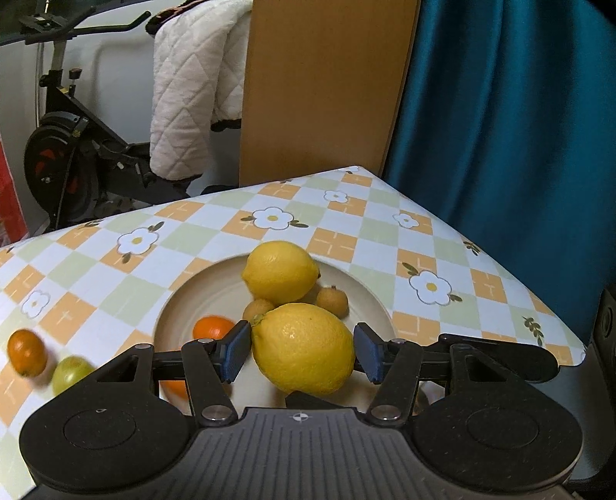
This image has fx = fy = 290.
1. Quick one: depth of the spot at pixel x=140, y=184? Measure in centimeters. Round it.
90 centimeters.
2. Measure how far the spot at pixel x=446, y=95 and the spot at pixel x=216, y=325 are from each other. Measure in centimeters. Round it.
56 centimeters.
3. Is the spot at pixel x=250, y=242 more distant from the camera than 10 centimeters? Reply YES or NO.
YES.
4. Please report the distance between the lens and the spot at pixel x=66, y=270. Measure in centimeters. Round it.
26 centimeters.
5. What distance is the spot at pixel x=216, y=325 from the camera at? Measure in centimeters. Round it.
20 centimeters.
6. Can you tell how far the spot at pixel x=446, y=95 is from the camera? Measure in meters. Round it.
0.44 meters.
